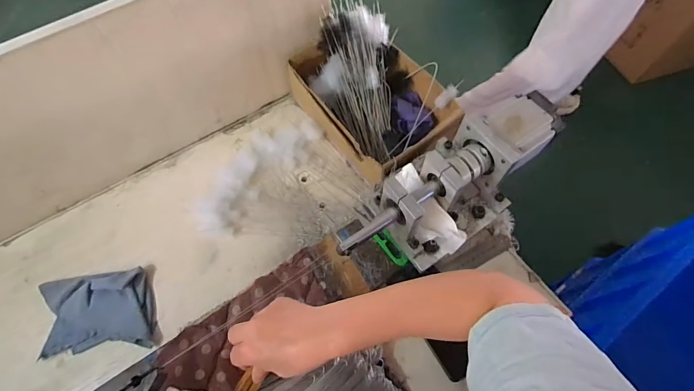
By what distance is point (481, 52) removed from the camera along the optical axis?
2009mm

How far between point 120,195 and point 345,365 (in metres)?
0.488

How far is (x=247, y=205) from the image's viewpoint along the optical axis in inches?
24.23

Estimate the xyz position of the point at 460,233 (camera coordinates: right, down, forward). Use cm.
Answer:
(15.4, 5.1, 49.0)

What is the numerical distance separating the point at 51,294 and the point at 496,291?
627 mm

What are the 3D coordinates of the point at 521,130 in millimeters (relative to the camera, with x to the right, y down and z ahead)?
(228, -85, 474)

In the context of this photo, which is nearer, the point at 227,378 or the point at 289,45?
the point at 227,378

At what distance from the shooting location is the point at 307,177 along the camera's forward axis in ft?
2.137

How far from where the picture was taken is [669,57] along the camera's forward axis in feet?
5.392

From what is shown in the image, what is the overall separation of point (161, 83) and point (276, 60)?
202mm

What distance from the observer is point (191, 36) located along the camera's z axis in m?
0.537

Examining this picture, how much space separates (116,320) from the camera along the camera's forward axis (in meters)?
0.529

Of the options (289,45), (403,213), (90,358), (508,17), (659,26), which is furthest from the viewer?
(508,17)

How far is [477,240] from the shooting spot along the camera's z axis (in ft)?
1.943

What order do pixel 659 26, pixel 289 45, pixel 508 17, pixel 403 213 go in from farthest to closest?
1. pixel 508 17
2. pixel 659 26
3. pixel 289 45
4. pixel 403 213

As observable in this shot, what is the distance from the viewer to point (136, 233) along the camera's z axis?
600mm

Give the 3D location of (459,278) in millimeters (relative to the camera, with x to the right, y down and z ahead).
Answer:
(118, 87, 380)

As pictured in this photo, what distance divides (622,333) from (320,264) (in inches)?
29.42

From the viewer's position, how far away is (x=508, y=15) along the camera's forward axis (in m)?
1.889

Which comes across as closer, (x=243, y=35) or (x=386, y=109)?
(x=243, y=35)

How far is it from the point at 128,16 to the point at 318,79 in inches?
12.20

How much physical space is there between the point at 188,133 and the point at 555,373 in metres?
0.658

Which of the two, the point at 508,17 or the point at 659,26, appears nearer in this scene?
the point at 659,26
